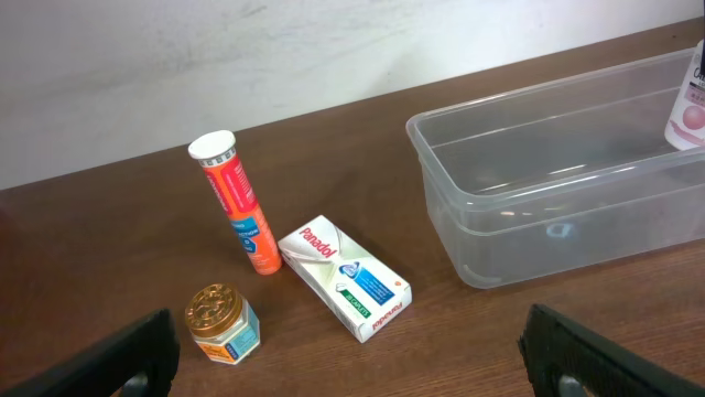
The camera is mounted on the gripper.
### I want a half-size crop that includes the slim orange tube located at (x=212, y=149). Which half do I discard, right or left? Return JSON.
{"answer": "right"}

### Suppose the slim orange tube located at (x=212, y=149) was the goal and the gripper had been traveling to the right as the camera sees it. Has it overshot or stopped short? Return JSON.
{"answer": "overshot"}

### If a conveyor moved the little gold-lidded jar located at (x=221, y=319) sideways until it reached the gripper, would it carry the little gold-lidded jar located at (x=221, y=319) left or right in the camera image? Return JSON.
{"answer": "right"}

